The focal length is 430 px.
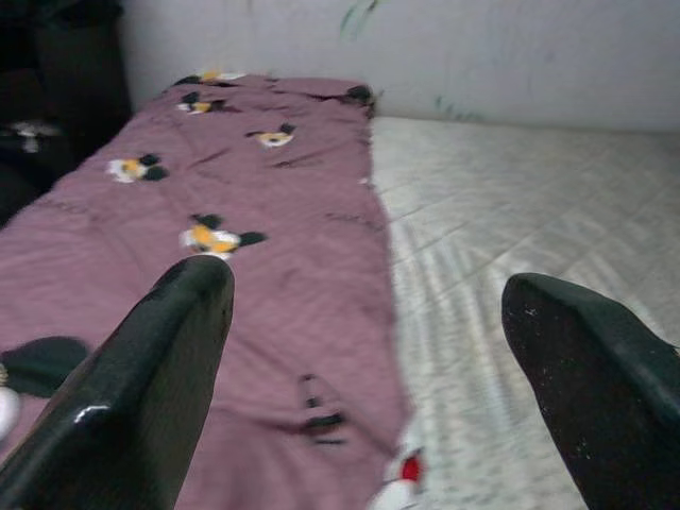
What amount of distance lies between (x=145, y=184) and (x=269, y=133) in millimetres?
347

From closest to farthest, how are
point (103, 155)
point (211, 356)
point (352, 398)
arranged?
1. point (211, 356)
2. point (352, 398)
3. point (103, 155)

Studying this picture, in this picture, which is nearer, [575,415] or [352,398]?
[575,415]

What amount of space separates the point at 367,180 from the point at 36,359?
63.1 cm

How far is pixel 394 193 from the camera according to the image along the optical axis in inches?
36.04

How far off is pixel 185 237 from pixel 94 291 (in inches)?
6.32

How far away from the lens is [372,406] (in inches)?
17.27

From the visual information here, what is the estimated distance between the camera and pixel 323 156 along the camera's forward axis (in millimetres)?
978

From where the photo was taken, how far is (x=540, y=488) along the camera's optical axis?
0.412 m

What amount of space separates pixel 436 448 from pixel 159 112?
3.527 feet

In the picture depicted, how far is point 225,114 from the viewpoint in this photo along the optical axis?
115.9cm

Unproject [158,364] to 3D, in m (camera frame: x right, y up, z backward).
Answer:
(-0.026, -0.016, -0.062)

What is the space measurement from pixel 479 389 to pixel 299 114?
90.7 cm

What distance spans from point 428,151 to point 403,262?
1.746 ft

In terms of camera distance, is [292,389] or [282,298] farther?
[282,298]

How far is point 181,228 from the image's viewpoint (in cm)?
71.7

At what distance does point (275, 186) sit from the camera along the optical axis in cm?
86.1

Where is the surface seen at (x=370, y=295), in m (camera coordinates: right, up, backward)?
(0.040, -0.055, -0.588)

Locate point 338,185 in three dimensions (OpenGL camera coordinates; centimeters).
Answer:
(-0.5, 13.9, -86.7)

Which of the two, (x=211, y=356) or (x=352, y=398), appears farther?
(x=352, y=398)

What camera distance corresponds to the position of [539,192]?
3.171 ft

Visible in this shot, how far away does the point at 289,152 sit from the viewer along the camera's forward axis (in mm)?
986

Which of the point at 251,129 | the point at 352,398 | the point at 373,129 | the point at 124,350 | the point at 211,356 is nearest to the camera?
the point at 124,350
